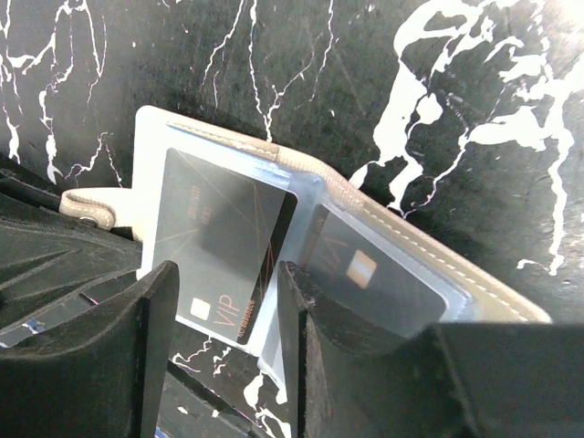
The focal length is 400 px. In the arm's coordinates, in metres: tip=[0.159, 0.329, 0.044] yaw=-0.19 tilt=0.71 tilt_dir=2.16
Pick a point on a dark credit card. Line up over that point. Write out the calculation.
Dark credit card: pixel (224, 212)
Going straight down, the gripper lands at: (245, 254)
Offset right in the picture ≈ -0.008 m
Offset up in the picture ≈ 0.018 m
Picture right, in the arm's axes = (cos(yaw), sin(yaw)) = (cos(-0.19), sin(-0.19)) = (0.982, -0.189)
Picture up, in the arm's axes = (-sin(yaw), cos(yaw)) = (0.189, 0.982)
Move = offset right × picture right + offset up × picture up = -0.008 × (0.982, -0.189) + 0.018 × (0.189, 0.982) = (-0.004, 0.019) m
Goal = tip + move = (0.159, 0.329) + (-0.004, 0.019) = (0.155, 0.348) m
Length of the move = √((-0.004)² + 0.019²) = 0.019 m
Lined up before the move (within 0.02 m)? 0.019 < 0.02, so yes
